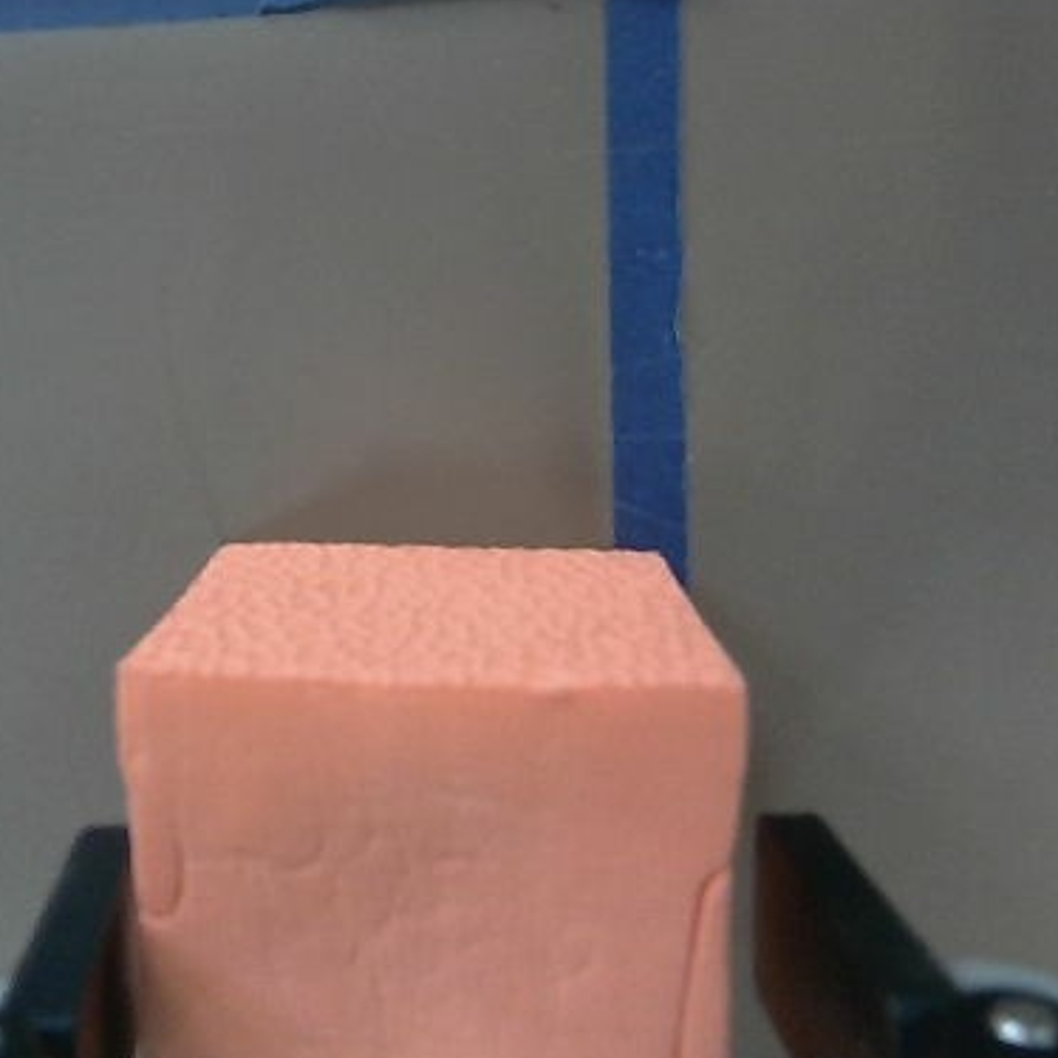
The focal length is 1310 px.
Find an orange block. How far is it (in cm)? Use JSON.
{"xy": [434, 779], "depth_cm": 12.2}
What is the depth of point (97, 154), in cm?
17.9
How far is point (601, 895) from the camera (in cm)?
12.1
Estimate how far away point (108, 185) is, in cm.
18.0
